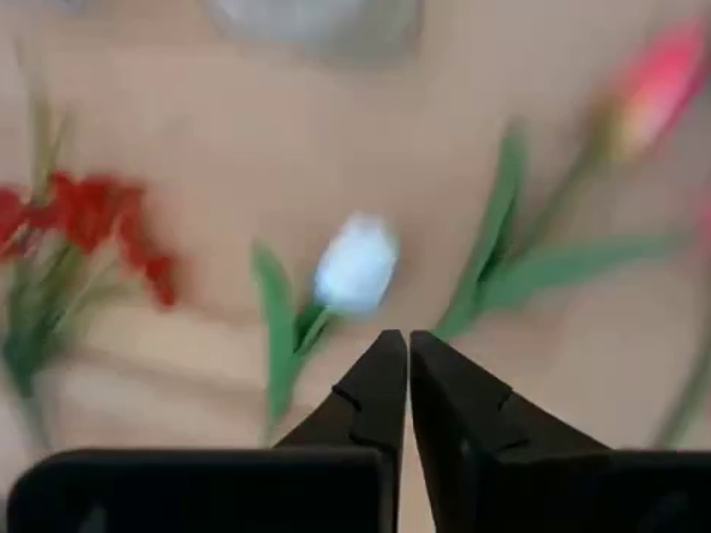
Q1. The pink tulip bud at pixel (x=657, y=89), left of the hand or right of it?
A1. right

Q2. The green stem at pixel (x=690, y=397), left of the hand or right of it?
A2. right

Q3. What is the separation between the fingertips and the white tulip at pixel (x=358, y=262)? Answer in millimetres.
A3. 103mm

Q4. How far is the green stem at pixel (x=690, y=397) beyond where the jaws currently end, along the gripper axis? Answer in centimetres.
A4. 8.2cm

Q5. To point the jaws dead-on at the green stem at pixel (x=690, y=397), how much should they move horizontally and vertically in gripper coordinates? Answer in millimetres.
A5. 137mm to the right, 73mm down

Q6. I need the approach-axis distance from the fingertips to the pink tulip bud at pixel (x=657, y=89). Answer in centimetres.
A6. 9.2cm

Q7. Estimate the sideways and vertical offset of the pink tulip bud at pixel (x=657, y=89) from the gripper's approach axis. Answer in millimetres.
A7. 100mm to the right, 55mm up

